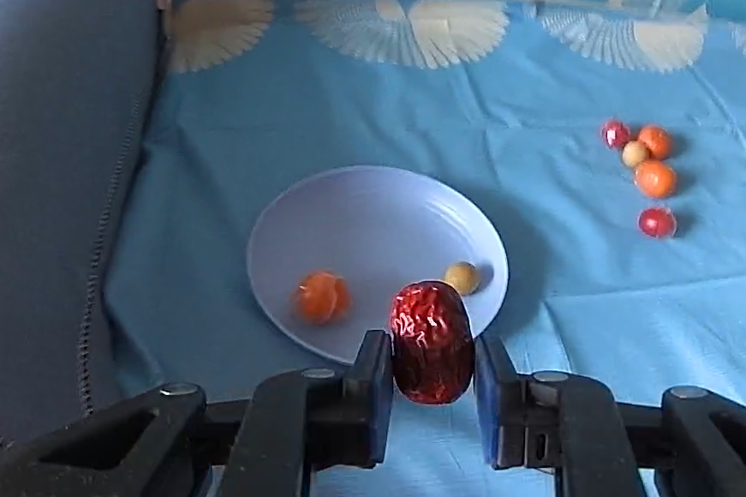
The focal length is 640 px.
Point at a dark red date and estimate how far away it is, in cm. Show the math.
Position in the image: (427, 322)
Edges: (426, 281), (437, 404)
Size in pixels = sqrt((437 - 426)^2 + (404 - 281)^2) = 123 px
True size: about 2.9 cm
Distance from the camera = focal length * true size / size in pixels = 640 * 2.9 / 123 = 15.1 cm
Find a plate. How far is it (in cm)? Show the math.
Position in the image: (384, 229)
Edges: (251, 286), (497, 232)
Size in pixels = sqrt((497 - 251)^2 + (286 - 232)^2) = 252 px
True size: about 20.2 cm
Distance from the camera = focal length * true size / size in pixels = 640 * 20.2 / 252 = 51.3 cm
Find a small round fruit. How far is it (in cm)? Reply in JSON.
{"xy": [656, 179], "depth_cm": 60.1}
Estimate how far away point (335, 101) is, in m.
0.662
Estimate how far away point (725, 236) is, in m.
0.583
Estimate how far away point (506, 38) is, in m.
0.788
